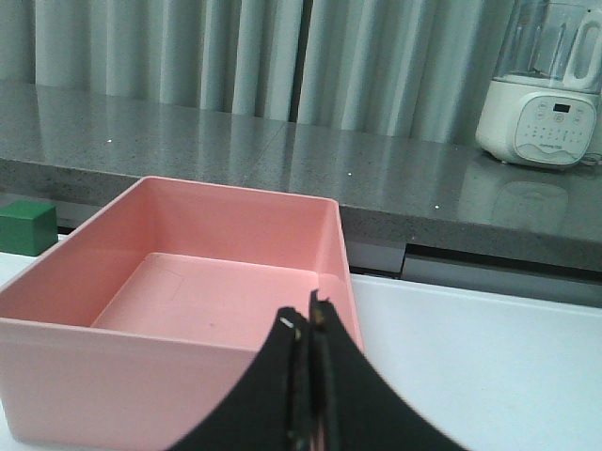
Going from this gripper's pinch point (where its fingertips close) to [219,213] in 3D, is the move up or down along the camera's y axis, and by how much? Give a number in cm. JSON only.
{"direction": "up", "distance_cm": 3.3}

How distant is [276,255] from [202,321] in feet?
0.505

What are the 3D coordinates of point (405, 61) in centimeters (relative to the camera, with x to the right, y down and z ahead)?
(25.9, -36.8, 111.8)

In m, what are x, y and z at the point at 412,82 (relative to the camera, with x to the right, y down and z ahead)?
(0.282, -0.327, 1.147)

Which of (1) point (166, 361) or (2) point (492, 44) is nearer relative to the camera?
(1) point (166, 361)

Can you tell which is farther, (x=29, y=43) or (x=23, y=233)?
(x=29, y=43)

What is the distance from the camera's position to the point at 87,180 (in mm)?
589

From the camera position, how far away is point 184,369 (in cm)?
28.9

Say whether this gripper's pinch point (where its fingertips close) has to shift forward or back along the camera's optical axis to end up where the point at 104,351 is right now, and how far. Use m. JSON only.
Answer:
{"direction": "forward", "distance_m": 0.168}

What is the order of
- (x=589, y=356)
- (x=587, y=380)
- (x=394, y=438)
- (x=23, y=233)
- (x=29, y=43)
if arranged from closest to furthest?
(x=394, y=438) < (x=587, y=380) < (x=589, y=356) < (x=23, y=233) < (x=29, y=43)

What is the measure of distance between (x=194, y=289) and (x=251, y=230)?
10.7 centimetres

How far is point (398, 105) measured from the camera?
3.785ft

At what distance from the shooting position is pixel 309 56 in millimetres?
1136

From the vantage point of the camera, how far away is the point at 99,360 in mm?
287

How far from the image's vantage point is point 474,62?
112.5 centimetres

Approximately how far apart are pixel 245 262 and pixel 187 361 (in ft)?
1.041

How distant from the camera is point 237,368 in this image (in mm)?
287

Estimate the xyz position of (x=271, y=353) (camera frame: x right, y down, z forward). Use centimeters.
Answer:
(-0.5, 2.6, 8.8)

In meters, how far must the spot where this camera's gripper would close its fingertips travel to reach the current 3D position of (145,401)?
0.228

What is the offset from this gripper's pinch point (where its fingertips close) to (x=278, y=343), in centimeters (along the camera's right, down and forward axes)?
(-0.7, -0.6, -2.5)

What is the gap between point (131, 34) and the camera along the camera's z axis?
3.798ft

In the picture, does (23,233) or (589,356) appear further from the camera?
(23,233)

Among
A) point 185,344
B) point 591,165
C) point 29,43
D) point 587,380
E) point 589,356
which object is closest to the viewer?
point 185,344

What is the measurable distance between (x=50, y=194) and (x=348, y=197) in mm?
388

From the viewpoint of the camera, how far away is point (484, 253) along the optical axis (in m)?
0.598

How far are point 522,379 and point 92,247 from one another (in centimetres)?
43.1

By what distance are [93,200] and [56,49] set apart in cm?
76.8
